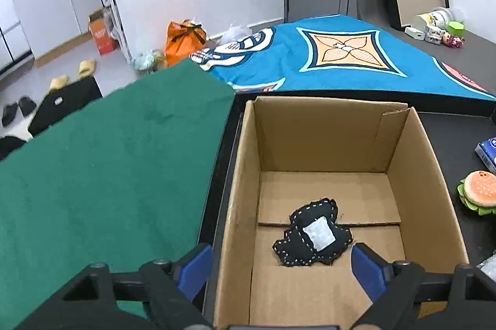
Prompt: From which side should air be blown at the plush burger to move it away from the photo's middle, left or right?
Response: left

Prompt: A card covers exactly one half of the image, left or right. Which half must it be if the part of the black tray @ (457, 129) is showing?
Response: left

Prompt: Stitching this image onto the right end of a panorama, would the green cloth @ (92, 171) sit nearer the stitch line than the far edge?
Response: yes

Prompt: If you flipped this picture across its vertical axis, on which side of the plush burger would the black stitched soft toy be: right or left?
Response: right

